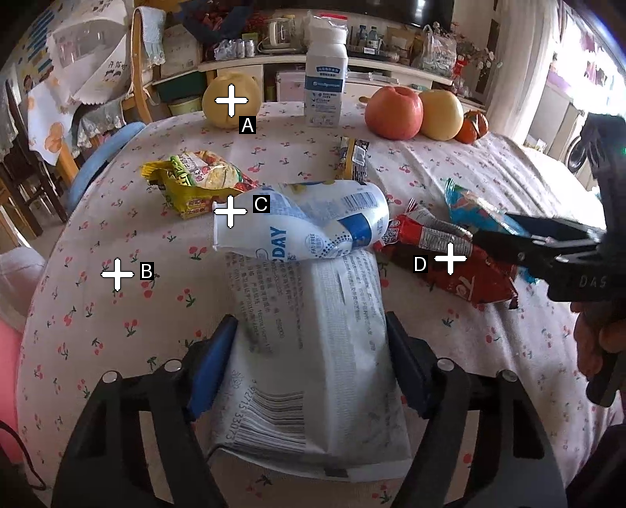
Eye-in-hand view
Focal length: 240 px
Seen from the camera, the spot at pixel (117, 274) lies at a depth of 14 centimeters.
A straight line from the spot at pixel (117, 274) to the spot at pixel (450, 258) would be 23 centimeters long.
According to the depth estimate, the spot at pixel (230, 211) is 10 centimeters from the camera.
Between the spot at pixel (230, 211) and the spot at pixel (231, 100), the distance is 22 centimeters.
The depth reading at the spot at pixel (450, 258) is 13 centimeters.
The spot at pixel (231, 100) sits 24 centimeters from the camera.
